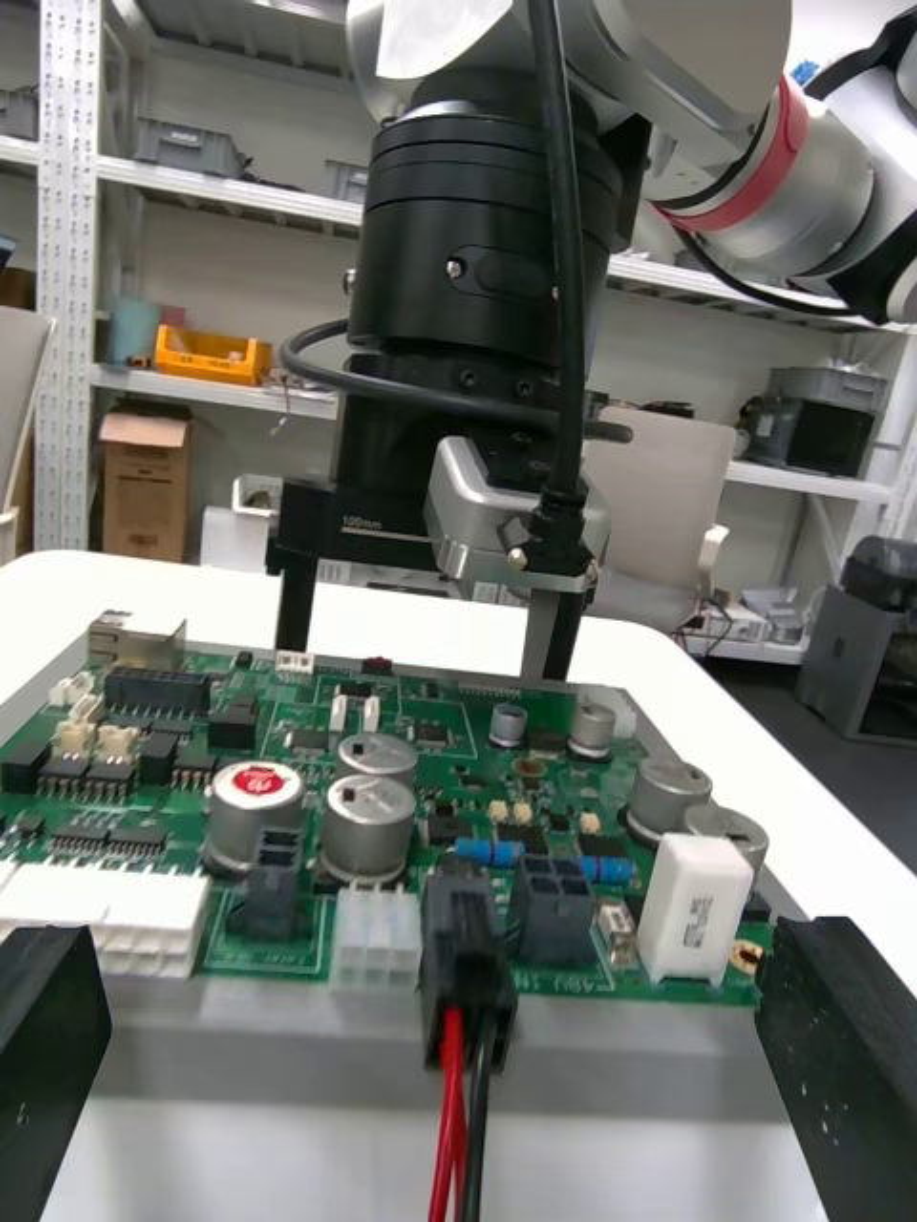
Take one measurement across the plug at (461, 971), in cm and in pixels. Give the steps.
True span ≈ 1.5 cm
Opposite edges: (421, 971), (509, 971)
Span in the image = 509 - 421 = 88 px
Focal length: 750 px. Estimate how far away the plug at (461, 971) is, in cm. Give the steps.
Distance from the camera = focal length · true span / span in the image = 750 · 1.5 / 88 = 12.8 cm
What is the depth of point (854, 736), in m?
2.59
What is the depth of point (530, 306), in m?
0.22
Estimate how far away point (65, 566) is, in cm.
78.1
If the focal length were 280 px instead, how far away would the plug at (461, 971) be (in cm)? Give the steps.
Distance from the camera = focal length · true span / span in the image = 280 · 1.5 / 88 = 4.8 cm
